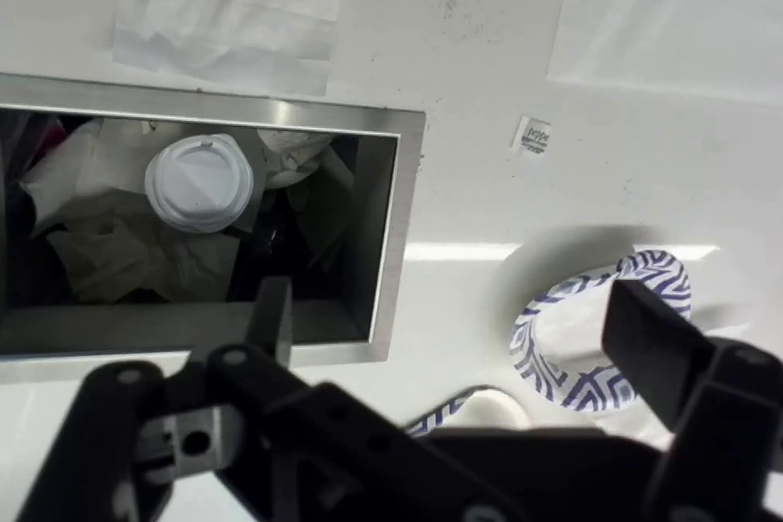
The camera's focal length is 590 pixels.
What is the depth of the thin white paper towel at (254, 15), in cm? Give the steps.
Physical span ≈ 12.5 cm
Endpoints: (118, 5), (335, 21)
Span in pixels = √((335 - 118)² + (21 - 5)²) = 218 px
Depth = focal length × physical span / span in pixels = 590 × 12.5 / 218 = 33.8 cm
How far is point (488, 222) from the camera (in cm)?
44.4
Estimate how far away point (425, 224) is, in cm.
42.8
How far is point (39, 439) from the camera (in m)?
0.394
